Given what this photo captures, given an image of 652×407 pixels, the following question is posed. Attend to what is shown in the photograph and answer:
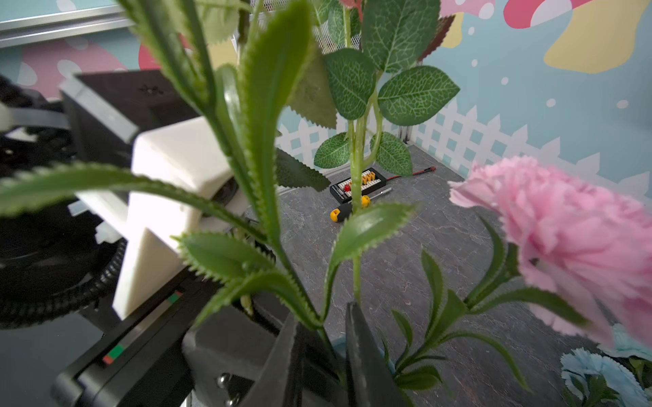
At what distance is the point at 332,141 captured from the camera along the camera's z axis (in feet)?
0.496

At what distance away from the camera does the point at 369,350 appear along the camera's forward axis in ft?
0.240

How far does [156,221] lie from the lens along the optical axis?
63 mm

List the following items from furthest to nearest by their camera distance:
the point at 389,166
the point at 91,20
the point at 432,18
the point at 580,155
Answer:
the point at 580,155 → the point at 91,20 → the point at 389,166 → the point at 432,18

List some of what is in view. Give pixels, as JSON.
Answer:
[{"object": "leafy stem", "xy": [312, 309]}]

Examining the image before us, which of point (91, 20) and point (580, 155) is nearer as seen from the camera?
point (91, 20)

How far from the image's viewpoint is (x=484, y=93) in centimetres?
54.1

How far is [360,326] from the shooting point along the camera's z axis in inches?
3.32

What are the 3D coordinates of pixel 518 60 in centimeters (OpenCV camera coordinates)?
(40.1, -25.8, 46.0)

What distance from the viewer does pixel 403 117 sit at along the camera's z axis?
0.427 feet

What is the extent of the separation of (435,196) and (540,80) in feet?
0.934

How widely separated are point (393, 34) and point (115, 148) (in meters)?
0.125

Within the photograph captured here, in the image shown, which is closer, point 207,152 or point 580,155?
point 207,152

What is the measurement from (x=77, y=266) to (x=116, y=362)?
0.189ft

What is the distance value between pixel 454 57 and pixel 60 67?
0.832m

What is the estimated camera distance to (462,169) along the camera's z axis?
0.659 metres

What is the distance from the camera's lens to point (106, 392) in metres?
0.073

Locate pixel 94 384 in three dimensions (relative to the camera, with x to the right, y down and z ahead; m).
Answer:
(-0.074, 0.057, 0.074)
